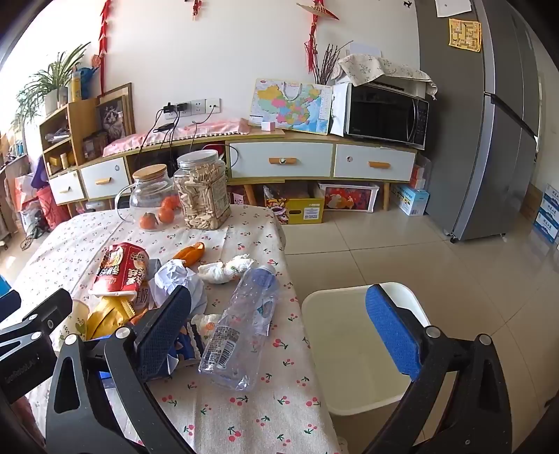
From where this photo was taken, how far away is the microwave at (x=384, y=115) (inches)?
31.5
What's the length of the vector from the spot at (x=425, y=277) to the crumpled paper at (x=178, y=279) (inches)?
34.7
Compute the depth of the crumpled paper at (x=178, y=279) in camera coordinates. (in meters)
0.219
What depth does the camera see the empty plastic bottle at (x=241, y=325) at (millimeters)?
196
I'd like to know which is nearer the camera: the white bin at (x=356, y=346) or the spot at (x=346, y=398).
spot at (x=346, y=398)
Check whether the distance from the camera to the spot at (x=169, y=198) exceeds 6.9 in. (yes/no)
Yes
